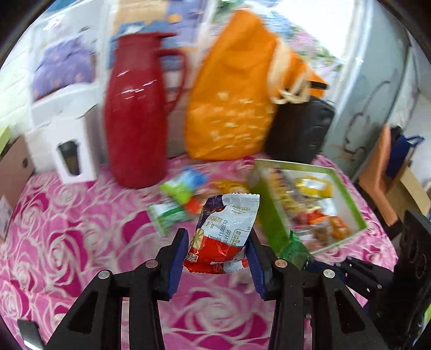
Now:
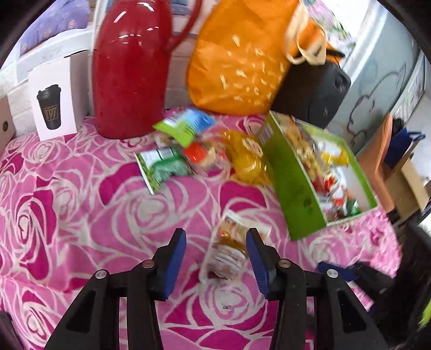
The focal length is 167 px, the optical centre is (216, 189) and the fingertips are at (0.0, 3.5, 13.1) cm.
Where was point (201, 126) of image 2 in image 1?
[197, 186]
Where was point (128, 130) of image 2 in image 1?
[139, 181]
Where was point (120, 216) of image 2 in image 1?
[138, 253]
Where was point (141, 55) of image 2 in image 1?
[143, 114]
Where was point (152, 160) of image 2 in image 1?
[161, 212]
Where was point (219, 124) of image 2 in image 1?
[214, 172]
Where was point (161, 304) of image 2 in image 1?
[165, 309]
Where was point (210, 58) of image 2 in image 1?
[201, 118]
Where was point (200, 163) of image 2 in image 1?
[197, 213]
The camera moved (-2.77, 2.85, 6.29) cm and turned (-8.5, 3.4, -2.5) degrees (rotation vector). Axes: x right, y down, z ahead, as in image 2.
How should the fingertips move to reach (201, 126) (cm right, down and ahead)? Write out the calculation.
In image 1: (197, 186)
Lens distortion: too large to triangulate
Depth ≈ 18.4 cm
Right of the camera ≈ -1.7 cm
Down from the camera ≈ -7.3 cm
From the fingertips = (right, down, depth) − fingertips = (-1.7, -7.3, 18.4) − (0.0, 3.5, 13.1) = (-1.7, -10.8, 5.3) cm
Would the fingertips close on that exact spot? no
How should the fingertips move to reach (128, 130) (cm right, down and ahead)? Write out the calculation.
In image 1: (139, 181)
Lens distortion: too large to triangulate
Depth ≈ 22.5 cm
Right of the camera ≈ -14.0 cm
Down from the camera ≈ -9.4 cm
From the fingertips = (right, down, depth) − fingertips = (-14.0, -9.4, 22.5) − (0.0, 3.5, 13.1) = (-14.0, -12.9, 9.4) cm
Would the fingertips close on that exact spot? no
